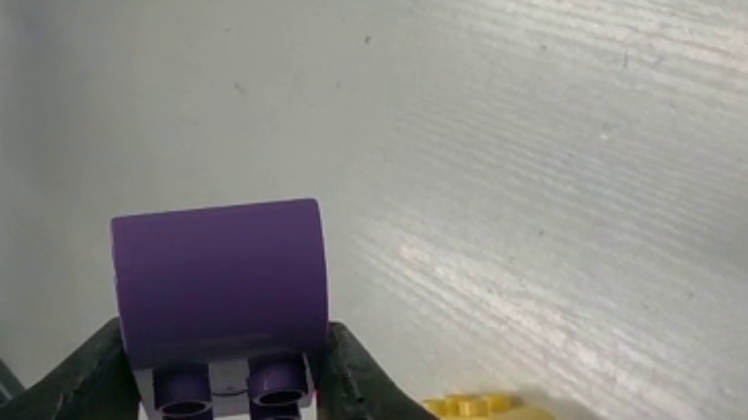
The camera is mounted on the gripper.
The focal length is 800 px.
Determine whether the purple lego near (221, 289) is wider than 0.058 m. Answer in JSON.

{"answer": false}

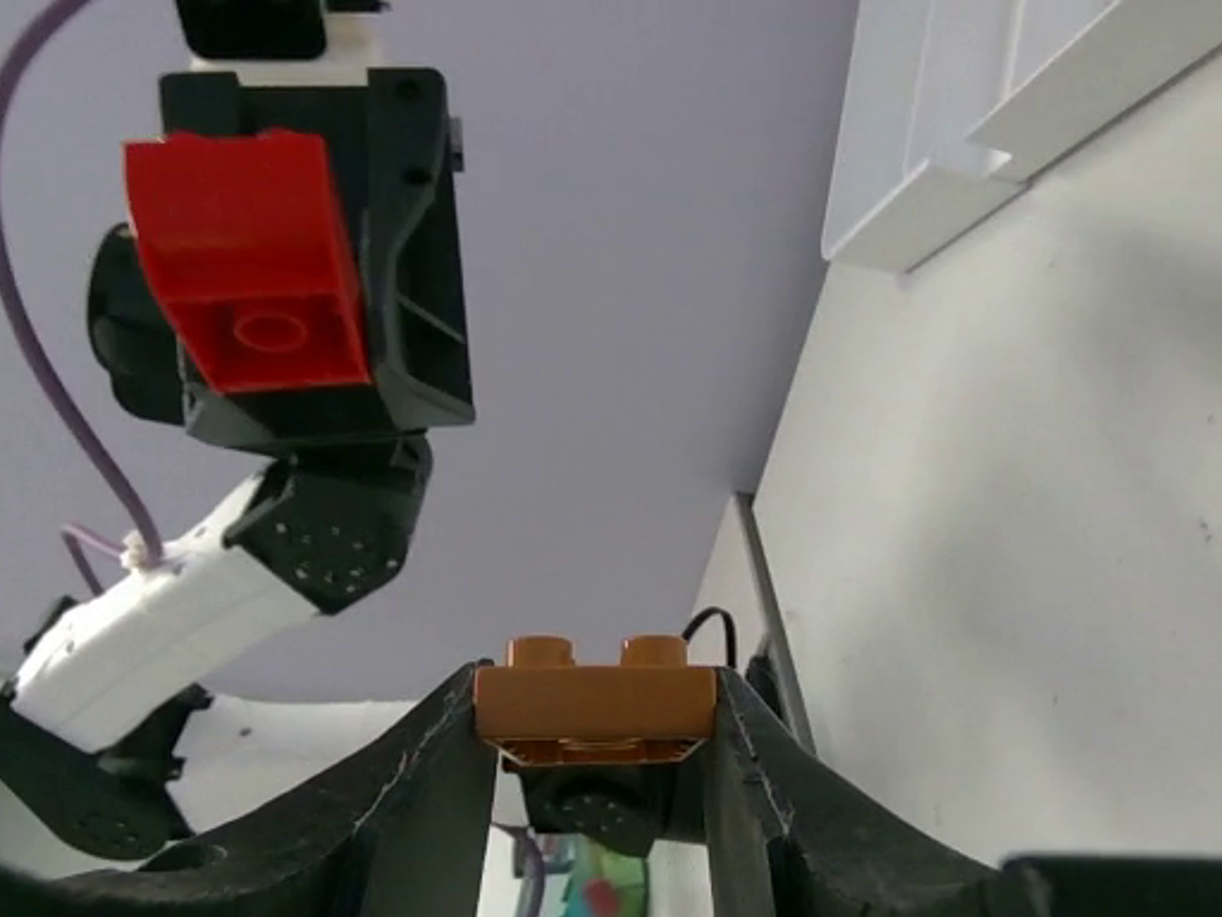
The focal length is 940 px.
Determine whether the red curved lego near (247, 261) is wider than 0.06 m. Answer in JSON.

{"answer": false}

